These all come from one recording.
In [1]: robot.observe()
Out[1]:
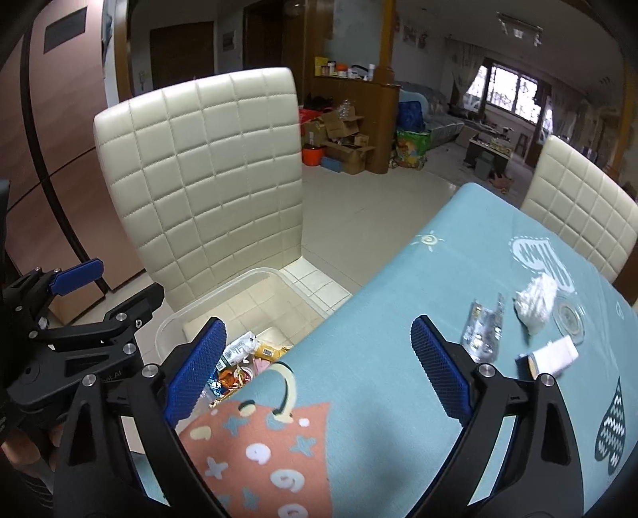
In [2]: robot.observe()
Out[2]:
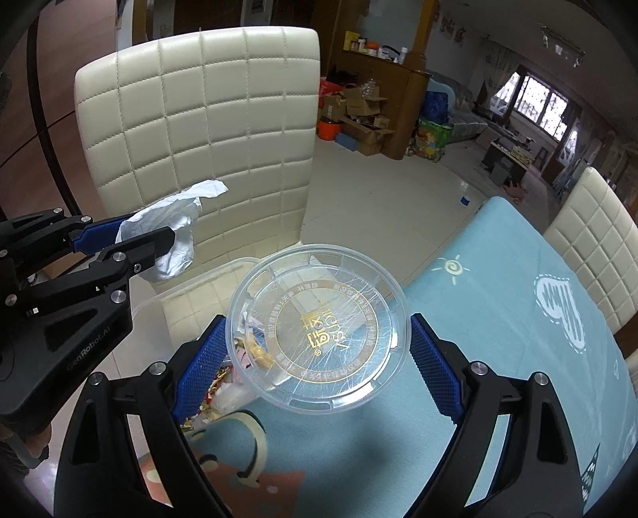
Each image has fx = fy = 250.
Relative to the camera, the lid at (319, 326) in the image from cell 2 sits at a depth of 0.1 meters.
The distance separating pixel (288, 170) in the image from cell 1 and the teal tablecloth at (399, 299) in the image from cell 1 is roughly 0.4 meters.
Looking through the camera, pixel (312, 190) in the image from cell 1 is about 1.9 meters away.
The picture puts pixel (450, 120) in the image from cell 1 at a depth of 3.3 meters.
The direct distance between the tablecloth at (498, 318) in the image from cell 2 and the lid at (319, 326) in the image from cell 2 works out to 0.2 meters.
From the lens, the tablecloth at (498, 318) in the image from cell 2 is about 0.2 meters away.
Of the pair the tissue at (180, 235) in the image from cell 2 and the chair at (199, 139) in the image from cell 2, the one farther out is the chair.
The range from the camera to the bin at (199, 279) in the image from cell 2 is 0.4 meters.
